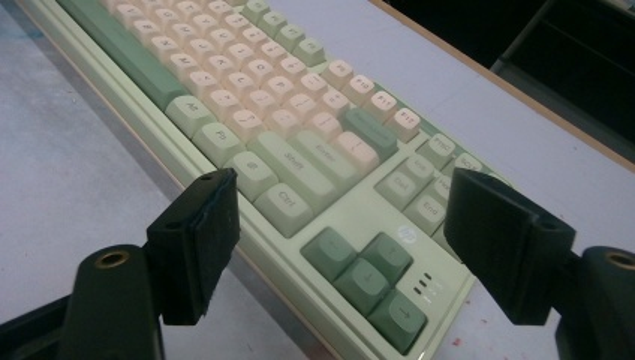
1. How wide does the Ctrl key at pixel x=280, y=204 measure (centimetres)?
2.2 cm
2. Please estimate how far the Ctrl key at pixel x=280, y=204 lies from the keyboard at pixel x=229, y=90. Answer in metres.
0.083 m
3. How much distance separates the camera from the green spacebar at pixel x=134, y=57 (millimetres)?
177 mm
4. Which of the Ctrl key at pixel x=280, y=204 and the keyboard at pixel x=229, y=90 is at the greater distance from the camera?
The keyboard
